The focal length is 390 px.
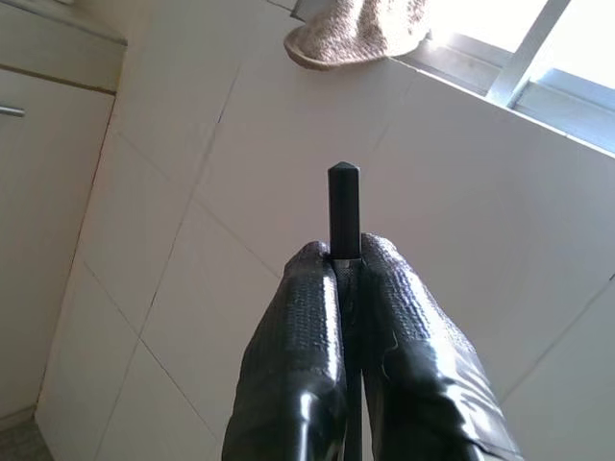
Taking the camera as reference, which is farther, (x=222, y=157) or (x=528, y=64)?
(x=222, y=157)

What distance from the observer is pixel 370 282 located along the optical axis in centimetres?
7.5

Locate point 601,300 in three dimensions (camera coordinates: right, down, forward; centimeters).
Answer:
(19.4, 5.0, 25.5)

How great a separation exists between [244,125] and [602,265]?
0.35 metres

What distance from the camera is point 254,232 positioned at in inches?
17.24

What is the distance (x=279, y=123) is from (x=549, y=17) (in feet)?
0.81

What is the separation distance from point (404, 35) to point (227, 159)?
0.754 feet

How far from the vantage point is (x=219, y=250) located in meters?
0.47

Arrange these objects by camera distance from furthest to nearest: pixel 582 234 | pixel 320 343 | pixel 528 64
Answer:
pixel 528 64
pixel 582 234
pixel 320 343

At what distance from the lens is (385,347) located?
0.201 feet

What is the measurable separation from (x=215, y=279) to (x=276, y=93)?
232 millimetres

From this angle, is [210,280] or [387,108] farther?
[210,280]

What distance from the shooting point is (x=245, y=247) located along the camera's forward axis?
447mm

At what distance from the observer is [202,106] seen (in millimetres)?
477

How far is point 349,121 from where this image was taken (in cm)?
35.3

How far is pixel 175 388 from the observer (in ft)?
1.79

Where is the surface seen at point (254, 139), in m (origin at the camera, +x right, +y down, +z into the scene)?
(-0.057, -0.093, 0.428)

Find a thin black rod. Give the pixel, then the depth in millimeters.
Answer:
[342, 206], 83 millimeters
